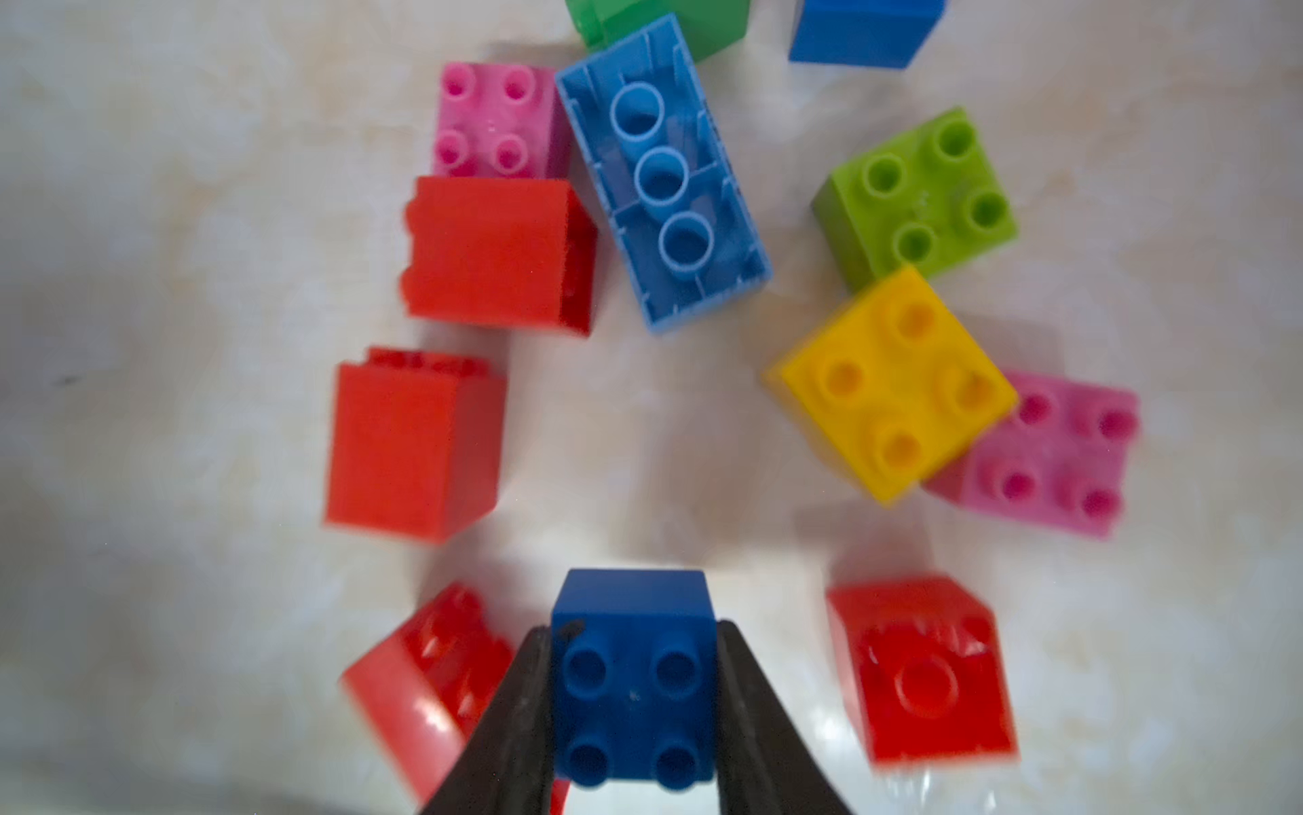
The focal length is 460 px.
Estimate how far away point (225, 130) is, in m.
0.150
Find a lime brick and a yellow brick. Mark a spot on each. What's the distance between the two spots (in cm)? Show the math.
Lime brick: at (911, 205), depth: about 10.6 cm
Yellow brick: at (893, 380), depth: about 8.9 cm
Difference in the image plane: about 4.1 cm
Depth difference = 10.6 - 8.9 = 1.7 cm
Distance = sqrt(difference in the image plane^2 + depth difference^2) = sqrt(4.1^2 + 1.7^2) = 4.4 cm
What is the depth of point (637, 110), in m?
0.114
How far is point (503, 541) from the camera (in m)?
0.142
